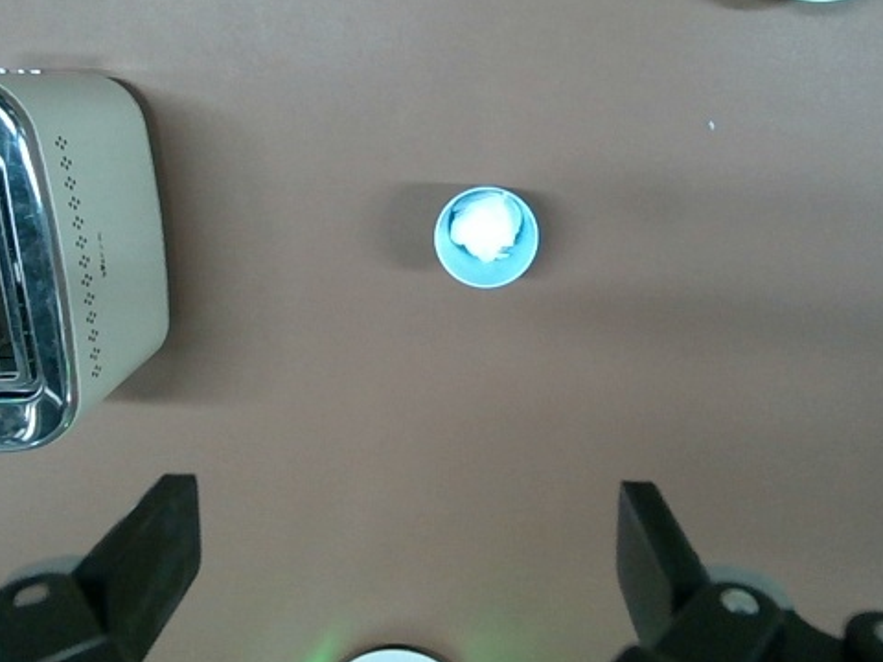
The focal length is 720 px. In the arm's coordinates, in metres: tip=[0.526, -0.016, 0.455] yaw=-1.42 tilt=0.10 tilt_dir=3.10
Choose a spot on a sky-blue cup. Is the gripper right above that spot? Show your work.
Sky-blue cup: at (482, 274)
Where the gripper would land: (452, 227)
Error right in the picture ≈ 0.025 m
Error up in the picture ≈ -0.037 m
Picture right, in the arm's axes = (cos(yaw), sin(yaw)) = (cos(-1.42), sin(-1.42)) = (0.150, -0.989)
Picture up, in the arm's axes = (-sin(yaw), cos(yaw)) = (0.989, 0.150)
Move = error right × picture right + error up × picture up = 0.025 × (0.150, -0.989) + (-0.037) × (0.989, 0.150) = (-0.033, -0.030) m
Goal = tip + move = (0.526, -0.016) + (-0.033, -0.030) = (0.493, -0.046) m
Length of the move = √((-0.033)² + (-0.030)²) = 0.045 m
Lined up (within 0.02 m)? 0.045 ≥ 0.02, so no
